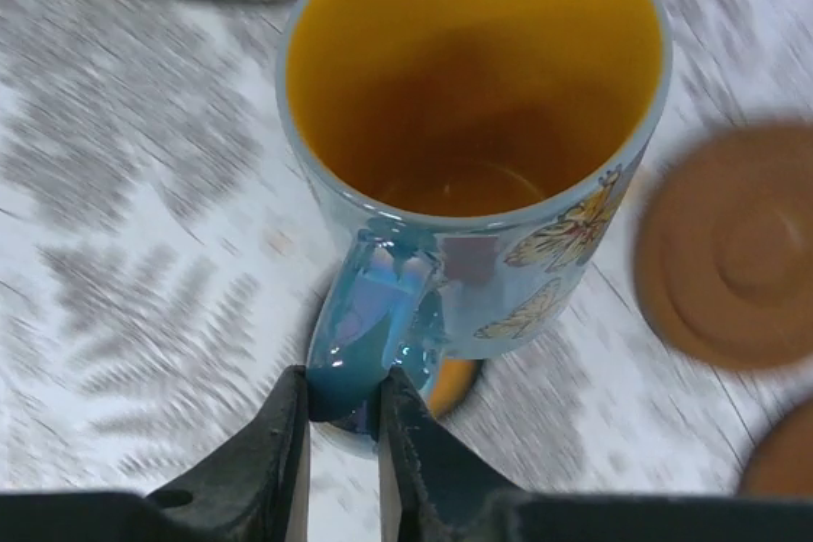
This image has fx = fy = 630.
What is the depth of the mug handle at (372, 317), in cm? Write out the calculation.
Real span ≈ 3.3 cm
Endpoints: (371, 231), (374, 391)
Span in pixels = √((374 - 371)² + (391 - 231)²) = 160 px
Distance from the camera = focal length × real span / span in pixels = 630 × 3.3 / 160 = 13.0 cm
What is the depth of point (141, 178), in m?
0.258
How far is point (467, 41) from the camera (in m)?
0.161
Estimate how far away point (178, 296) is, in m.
0.266
